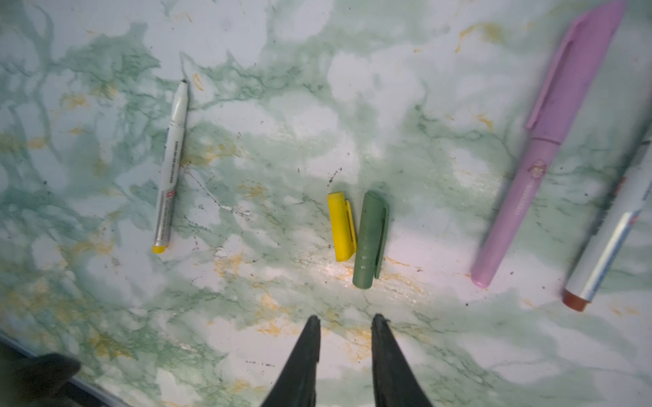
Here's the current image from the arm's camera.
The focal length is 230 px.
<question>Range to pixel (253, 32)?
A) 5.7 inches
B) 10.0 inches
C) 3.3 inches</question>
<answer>A) 5.7 inches</answer>
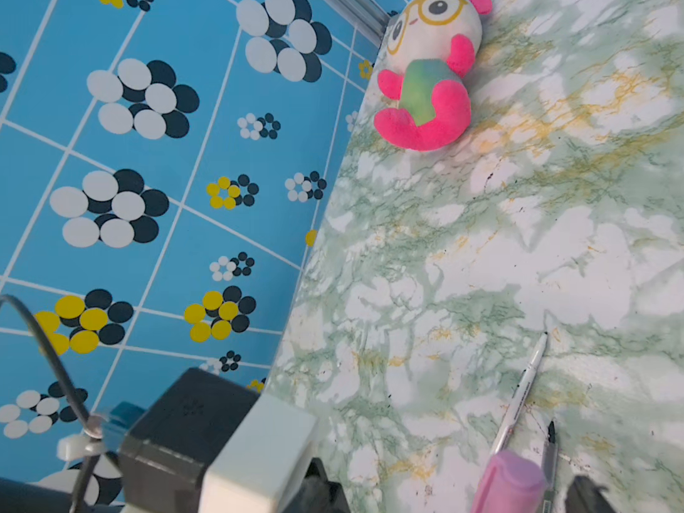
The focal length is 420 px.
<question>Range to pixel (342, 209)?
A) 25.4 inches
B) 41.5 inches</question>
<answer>A) 25.4 inches</answer>
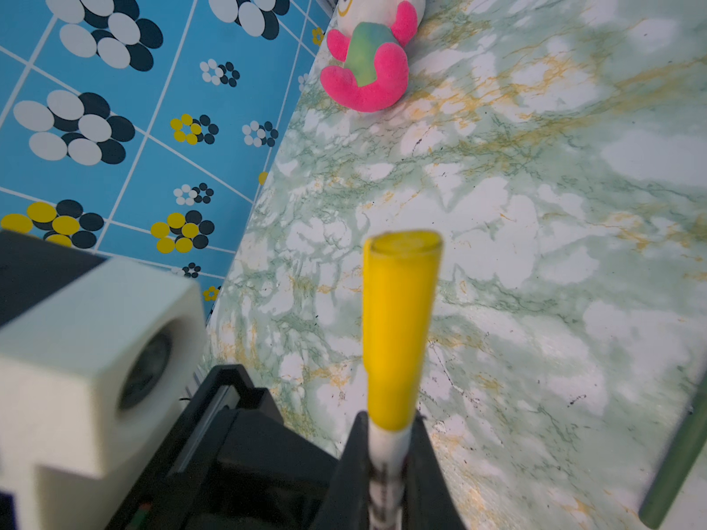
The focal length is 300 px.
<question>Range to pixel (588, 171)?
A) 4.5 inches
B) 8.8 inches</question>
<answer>B) 8.8 inches</answer>
